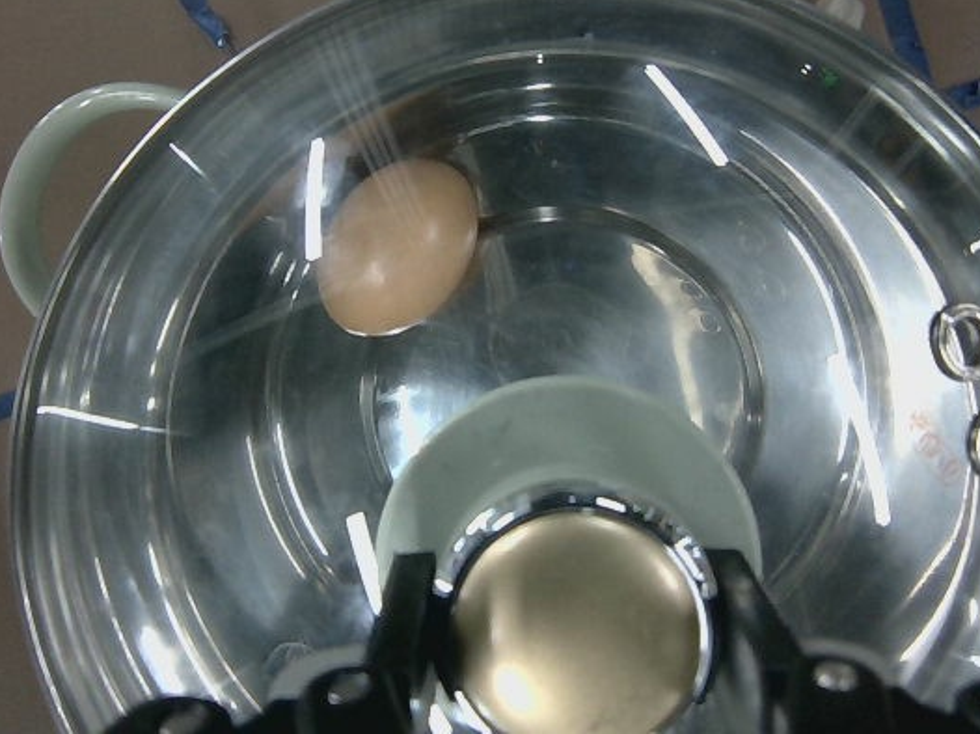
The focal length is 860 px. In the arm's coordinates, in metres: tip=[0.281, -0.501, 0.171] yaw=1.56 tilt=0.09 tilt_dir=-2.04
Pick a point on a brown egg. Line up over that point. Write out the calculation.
Brown egg: pixel (399, 241)
Spot straight below the gripper: (566, 604)
Gap right in the image ≈ -0.048 m
Gap up in the image ≈ 0.068 m
Image right, in the arm's axes = (cos(yaw), sin(yaw)) = (cos(1.56), sin(1.56)) = (0.011, 1.000)
Image up, in the arm's axes = (-sin(yaw), cos(yaw)) = (-1.000, 0.011)
Move = gap right × image right + gap up × image up = -0.048 × (0.011, 1.000) + 0.068 × (-1.000, 0.011) = (-0.069, -0.047) m
Target = tip + move = (0.281, -0.501) + (-0.069, -0.047) = (0.212, -0.548) m
Length of the move = √((-0.069)² + (-0.047)²) = 0.083 m
Lined up before the move (within 0.02 m)? 0.083 ≥ 0.02, so no
